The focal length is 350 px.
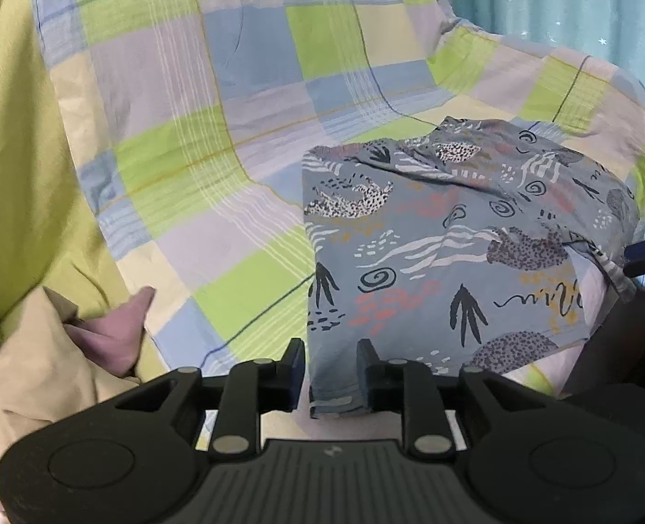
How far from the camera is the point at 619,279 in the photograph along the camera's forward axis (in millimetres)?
280

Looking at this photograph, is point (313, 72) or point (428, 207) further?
point (313, 72)

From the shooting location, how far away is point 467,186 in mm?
392

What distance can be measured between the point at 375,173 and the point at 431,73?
1.445 ft

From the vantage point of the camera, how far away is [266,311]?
30.6 centimetres

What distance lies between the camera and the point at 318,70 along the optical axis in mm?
540

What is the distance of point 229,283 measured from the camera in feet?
1.115

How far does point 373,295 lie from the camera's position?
298mm

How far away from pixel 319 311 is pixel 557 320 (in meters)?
0.220

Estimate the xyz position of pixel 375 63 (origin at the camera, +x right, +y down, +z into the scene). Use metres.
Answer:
(0.103, -0.400, 0.608)

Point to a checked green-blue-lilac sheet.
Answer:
(210,162)

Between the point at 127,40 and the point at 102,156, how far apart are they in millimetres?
156

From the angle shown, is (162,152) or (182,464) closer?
(182,464)

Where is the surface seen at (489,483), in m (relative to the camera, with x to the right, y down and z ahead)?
(0.029, 0.039, 0.046)

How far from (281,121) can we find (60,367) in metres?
0.456

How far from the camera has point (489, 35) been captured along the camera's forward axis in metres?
0.586

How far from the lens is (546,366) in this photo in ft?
0.770

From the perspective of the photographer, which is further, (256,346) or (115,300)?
(115,300)
